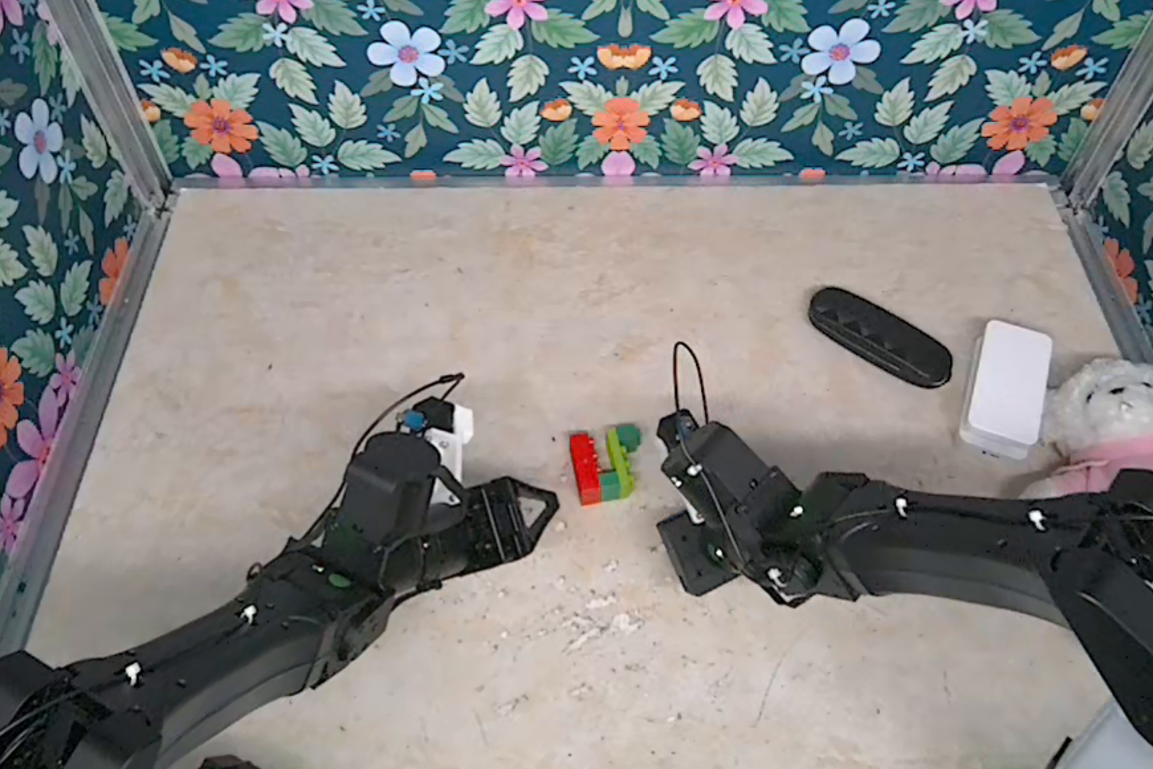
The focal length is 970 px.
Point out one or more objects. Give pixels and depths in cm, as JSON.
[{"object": "red lego brick", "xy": [585, 462], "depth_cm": 95.5}, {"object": "black oval remote", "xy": [856, 326], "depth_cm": 104.5}]
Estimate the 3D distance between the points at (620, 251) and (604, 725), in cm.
53.1
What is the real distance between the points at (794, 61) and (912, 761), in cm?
72.5
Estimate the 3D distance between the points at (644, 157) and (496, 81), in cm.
21.8
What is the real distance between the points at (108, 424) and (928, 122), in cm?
100.2
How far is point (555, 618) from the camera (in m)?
0.88
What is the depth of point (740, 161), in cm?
124.0
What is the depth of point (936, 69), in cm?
113.8
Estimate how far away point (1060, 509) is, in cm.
52.9
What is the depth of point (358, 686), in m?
0.86
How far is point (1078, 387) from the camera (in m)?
0.95
